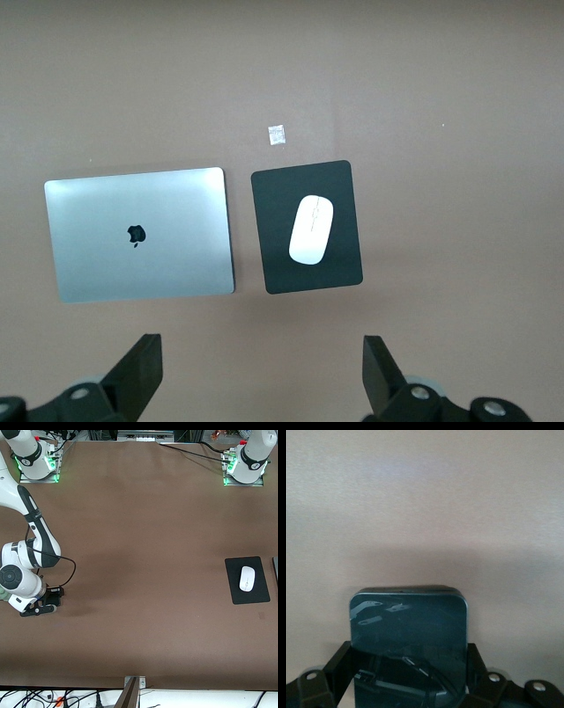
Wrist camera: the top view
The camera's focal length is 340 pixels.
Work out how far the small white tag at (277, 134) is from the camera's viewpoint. I'd estimate 556 millimeters.
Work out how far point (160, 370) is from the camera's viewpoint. I'd estimate 151 millimeters.
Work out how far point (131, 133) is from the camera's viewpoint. I'd estimate 565 millimeters.
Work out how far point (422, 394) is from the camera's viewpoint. I'd estimate 102 millimeters.
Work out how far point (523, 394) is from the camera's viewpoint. I'd estimate 581 millimeters.
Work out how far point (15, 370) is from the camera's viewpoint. I'd estimate 615 millimeters.
